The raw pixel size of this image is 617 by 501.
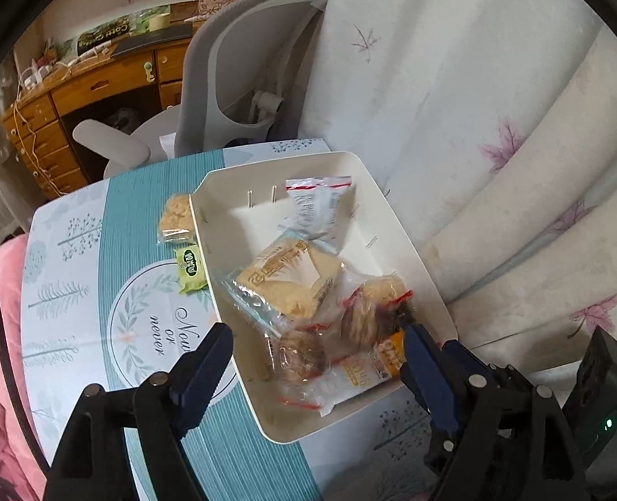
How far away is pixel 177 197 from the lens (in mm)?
350

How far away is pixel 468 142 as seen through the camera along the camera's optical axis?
20.5 cm

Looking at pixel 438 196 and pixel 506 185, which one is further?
pixel 438 196

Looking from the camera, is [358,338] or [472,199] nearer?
[472,199]

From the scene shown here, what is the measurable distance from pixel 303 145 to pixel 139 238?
0.35 metres

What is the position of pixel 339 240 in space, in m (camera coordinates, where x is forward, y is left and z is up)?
(0.399, -0.048, 0.016)

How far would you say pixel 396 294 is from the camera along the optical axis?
0.33 metres

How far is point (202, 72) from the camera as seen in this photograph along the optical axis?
283mm

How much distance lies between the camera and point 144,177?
15.19 inches

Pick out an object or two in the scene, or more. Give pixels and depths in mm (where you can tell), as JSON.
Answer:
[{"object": "bin", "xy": [405, 243], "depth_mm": 320}, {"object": "tablecloth", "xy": [158, 336], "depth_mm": 280}, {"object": "green box", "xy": [105, 38]}]

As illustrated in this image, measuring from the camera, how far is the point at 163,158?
64.9 centimetres

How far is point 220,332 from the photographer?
98 millimetres

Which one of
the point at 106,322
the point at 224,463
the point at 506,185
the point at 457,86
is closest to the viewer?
the point at 506,185

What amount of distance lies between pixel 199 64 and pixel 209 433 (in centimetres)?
47.9

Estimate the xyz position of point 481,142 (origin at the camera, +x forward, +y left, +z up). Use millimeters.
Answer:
(189, -162, 104)

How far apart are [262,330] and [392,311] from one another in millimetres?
153

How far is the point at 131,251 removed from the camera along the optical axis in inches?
12.69

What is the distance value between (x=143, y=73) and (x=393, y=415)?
3.998 feet
